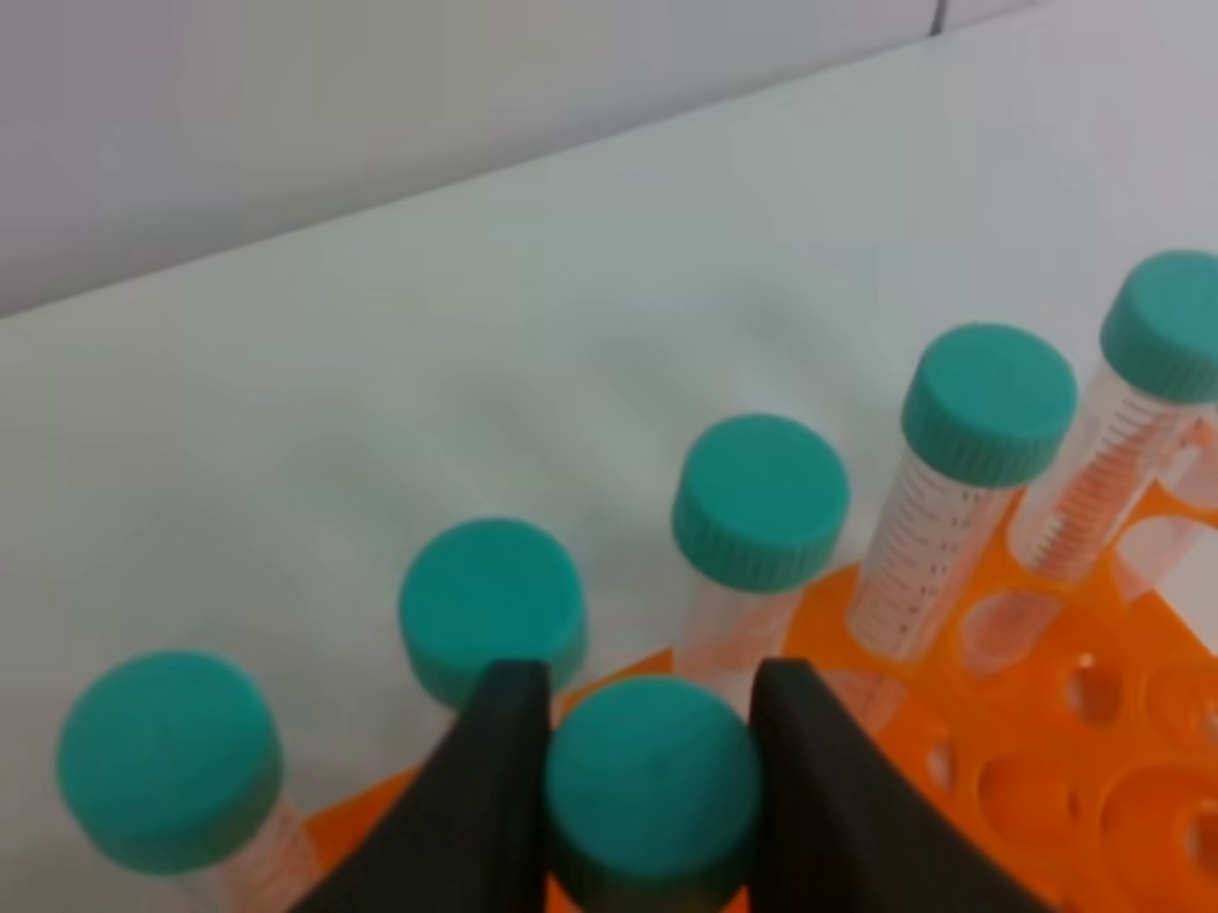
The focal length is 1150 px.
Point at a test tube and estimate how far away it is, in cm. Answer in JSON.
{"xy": [651, 788], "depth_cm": 10.3}
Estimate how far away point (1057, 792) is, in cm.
20.0
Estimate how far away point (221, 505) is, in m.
0.272
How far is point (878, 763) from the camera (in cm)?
9.7
